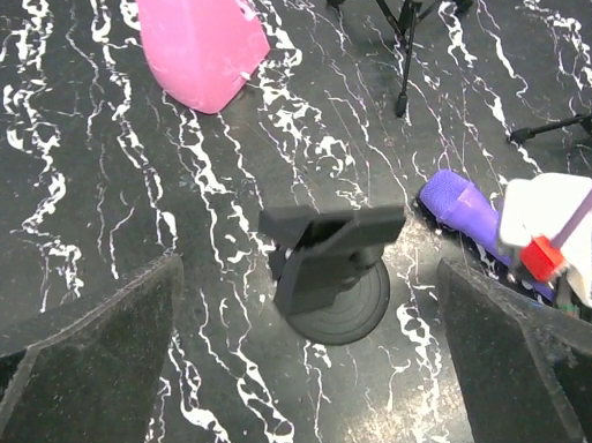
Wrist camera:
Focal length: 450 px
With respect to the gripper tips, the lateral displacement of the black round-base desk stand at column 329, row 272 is 0.8 cm to the right.
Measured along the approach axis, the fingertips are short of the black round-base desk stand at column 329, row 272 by 2.3 cm.
